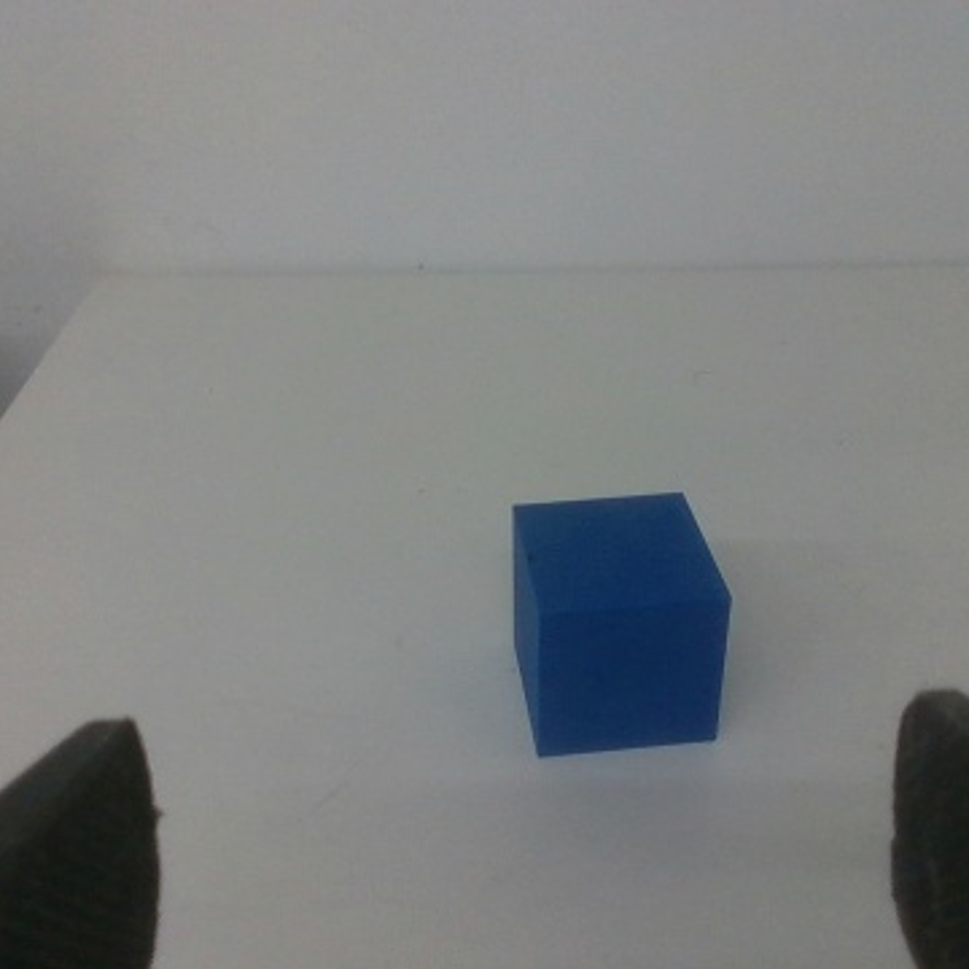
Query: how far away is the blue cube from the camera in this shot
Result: 31.5 centimetres.
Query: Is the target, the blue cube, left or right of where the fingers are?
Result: Right.
